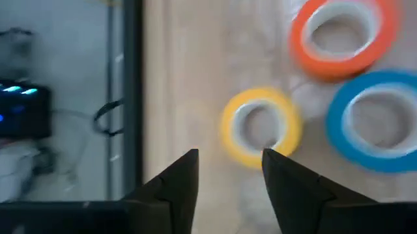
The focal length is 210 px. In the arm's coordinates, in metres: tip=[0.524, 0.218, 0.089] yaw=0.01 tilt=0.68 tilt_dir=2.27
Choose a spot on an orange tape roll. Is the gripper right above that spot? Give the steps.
Orange tape roll: pixel (342, 31)
Going straight down, the gripper lands at: (254, 154)
Offset right in the image ~ 0.064 m
Offset up in the image ~ 0.089 m
Image right, in the arm's axes = (cos(yaw), sin(yaw)) = (cos(0.01), sin(0.01)) = (1.000, 0.010)
Image up, in the arm's axes = (-sin(yaw), cos(yaw)) = (-0.010, 1.000)
Move = offset right * image right + offset up * image up = 0.064 * (1.000, 0.010) + 0.089 * (-0.010, 1.000) = (0.063, 0.090) m
Target = tip + move = (0.524, 0.218) + (0.063, 0.090) = (0.587, 0.308) m
Length of the move = sqrt(0.063**2 + 0.090**2) = 0.110 m
Lined up (within 0.02 m)? 0.110 >= 0.02, so no
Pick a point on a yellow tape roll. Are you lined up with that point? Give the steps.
Yellow tape roll: pixel (261, 125)
Going straight down, the gripper lands at: (254, 154)
Offset right in the image ~ 0.000 m
Offset up in the image ~ 0.024 m
Image right, in the arm's axes = (cos(yaw), sin(yaw)) = (cos(0.01), sin(0.01)) = (1.000, 0.010)
Image up, in the arm's axes = (-sin(yaw), cos(yaw)) = (-0.010, 1.000)
Move = offset right * image right + offset up * image up = 0.000 * (1.000, 0.010) + 0.024 * (-0.010, 1.000) = (0.000, 0.024) m
Target = tip + move = (0.524, 0.218) + (0.000, 0.024) = (0.524, 0.242) m
Length of the move = sqrt(0.000**2 + 0.024**2) = 0.024 m
Lined up (within 0.02 m)? 0.024 >= 0.02, so no
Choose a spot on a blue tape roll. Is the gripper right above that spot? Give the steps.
Blue tape roll: pixel (377, 120)
Going straight down, the gripper lands at: (254, 154)
Offset right in the image ~ 0.079 m
Offset up in the image ~ 0.022 m
Image right, in the arm's axes = (cos(yaw), sin(yaw)) = (cos(0.01), sin(0.01)) = (1.000, 0.010)
Image up, in the arm's axes = (-sin(yaw), cos(yaw)) = (-0.010, 1.000)
Move = offset right * image right + offset up * image up = 0.079 * (1.000, 0.010) + 0.022 * (-0.010, 1.000) = (0.079, 0.023) m
Target = tip + move = (0.524, 0.218) + (0.079, 0.023) = (0.603, 0.241) m
Length of the move = sqrt(0.079**2 + 0.023**2) = 0.082 m
Lined up (within 0.02 m)? 0.082 >= 0.02, so no
